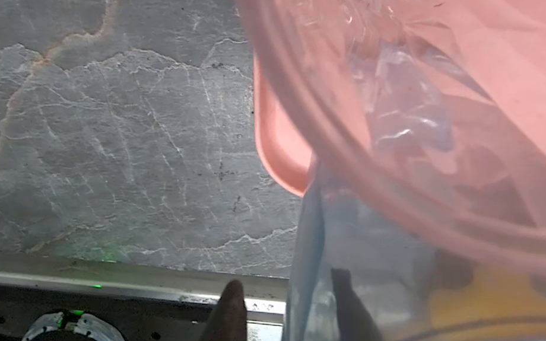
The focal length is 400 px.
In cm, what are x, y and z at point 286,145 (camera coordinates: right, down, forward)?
(0.7, -1.3, 20.5)

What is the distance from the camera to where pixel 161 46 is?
7.42 inches

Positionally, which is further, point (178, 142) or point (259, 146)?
point (178, 142)

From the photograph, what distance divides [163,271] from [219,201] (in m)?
0.063

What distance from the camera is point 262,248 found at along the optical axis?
0.247m

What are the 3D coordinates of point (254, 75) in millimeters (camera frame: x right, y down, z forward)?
(-9, -44, 190)

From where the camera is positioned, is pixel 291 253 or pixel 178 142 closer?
pixel 178 142

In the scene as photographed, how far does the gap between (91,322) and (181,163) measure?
0.384ft

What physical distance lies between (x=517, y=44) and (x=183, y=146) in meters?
0.169

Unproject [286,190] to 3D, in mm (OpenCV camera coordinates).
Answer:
(8, 8, 224)

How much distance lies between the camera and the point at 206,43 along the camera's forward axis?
0.185 m

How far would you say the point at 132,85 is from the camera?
201 mm

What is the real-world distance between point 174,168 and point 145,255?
63mm

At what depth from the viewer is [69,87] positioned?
0.205 metres

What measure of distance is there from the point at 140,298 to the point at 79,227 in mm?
57

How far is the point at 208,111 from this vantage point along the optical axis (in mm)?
204

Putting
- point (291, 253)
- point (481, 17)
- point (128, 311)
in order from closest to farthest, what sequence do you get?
point (481, 17) → point (291, 253) → point (128, 311)

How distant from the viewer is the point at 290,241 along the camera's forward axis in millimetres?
242

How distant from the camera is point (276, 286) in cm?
26.0

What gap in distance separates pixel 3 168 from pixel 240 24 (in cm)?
16.0

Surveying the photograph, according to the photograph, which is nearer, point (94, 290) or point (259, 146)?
point (259, 146)

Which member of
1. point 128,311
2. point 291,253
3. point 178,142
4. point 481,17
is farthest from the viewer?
point 128,311

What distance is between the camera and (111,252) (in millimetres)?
260
